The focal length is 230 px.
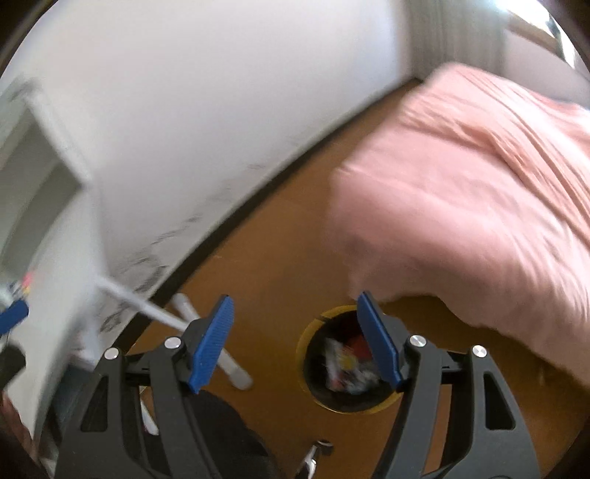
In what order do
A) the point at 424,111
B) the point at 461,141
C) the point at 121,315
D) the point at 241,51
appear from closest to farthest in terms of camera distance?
the point at 461,141
the point at 424,111
the point at 241,51
the point at 121,315

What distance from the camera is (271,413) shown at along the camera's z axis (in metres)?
0.558

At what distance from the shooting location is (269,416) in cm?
55.4

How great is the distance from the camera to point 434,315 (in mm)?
604

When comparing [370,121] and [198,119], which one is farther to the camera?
[370,121]

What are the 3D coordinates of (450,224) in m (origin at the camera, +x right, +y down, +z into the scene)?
(0.261, -0.029, 0.321)

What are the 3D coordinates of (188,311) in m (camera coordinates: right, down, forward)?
(-0.433, 0.283, 0.806)

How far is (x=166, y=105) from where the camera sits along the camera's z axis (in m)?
0.571

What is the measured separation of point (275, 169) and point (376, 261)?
84.3cm

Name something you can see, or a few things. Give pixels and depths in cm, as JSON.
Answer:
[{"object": "wrappers", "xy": [347, 367], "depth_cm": 52.9}]

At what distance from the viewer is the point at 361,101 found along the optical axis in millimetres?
1357

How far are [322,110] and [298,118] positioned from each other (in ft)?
0.655

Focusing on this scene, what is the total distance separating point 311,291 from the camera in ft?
2.566

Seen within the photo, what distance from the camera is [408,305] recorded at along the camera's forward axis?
0.650 meters

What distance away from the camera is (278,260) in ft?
2.925

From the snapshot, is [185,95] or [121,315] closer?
[185,95]

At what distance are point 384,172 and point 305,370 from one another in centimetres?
45.9

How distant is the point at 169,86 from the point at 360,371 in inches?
41.60
